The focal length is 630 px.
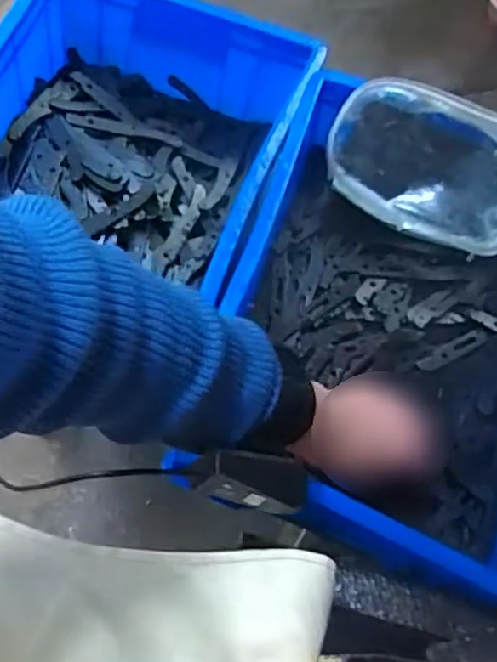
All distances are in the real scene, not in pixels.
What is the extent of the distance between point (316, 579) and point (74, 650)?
0.510 feet

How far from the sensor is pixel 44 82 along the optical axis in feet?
2.219

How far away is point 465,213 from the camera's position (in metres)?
0.615

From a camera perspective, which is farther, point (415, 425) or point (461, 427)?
point (461, 427)

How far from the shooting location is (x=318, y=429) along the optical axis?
465 millimetres

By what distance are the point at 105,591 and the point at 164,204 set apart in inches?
15.66

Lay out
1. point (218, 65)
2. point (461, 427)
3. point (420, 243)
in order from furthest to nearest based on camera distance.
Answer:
point (218, 65), point (420, 243), point (461, 427)

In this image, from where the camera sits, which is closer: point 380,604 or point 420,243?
point 380,604

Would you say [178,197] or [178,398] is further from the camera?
[178,197]

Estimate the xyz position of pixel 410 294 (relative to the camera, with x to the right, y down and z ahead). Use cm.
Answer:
(15.0, -3.3, 62.6)

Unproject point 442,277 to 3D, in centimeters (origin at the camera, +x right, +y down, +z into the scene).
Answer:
(18.2, -5.0, 63.8)

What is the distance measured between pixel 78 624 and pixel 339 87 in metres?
0.555

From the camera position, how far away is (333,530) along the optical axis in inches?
17.23

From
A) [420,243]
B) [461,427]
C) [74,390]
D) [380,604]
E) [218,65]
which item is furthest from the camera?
[218,65]

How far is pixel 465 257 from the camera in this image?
0.645 m

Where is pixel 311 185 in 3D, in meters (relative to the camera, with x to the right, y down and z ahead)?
(0.065, -0.156, 0.708)

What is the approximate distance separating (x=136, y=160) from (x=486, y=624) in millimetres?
519

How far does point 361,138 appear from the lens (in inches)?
24.24

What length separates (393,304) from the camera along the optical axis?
0.617 metres

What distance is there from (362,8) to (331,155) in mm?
1568

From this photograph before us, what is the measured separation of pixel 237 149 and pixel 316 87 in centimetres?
12.1

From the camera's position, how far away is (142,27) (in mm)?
689

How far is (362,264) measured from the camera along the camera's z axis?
2.081 feet
